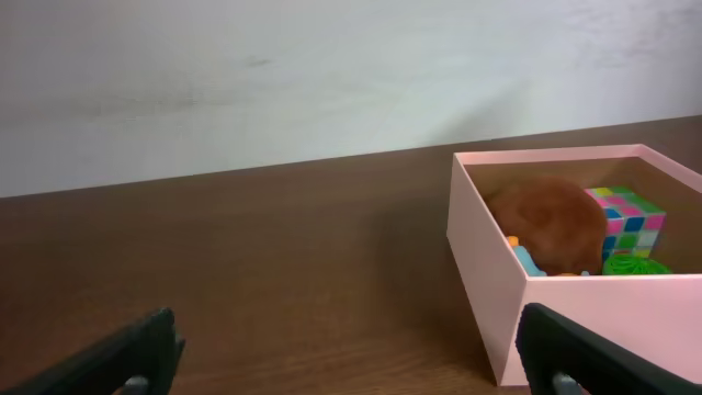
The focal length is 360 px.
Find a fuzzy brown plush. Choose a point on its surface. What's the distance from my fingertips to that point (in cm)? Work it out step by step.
Where the fingertips would meet: at (349, 324), depth ≈ 9.5 cm
Fuzzy brown plush: at (544, 210), depth ≈ 32.5 cm
Ahead = object depth - fingertip depth = 32.5 - 9.5 = 23.0 cm
Right of the fingertips ≈ 17.7 cm
Down from the fingertips ≈ -2.3 cm
Total distance = sqrt(ahead^2 + right^2 + down^2) = sqrt(23.0^2 + 17.7^2 + (-2.3)^2) = 29.1 cm
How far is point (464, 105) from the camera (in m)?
0.63
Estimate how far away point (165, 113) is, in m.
0.56
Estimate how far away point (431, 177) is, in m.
0.54
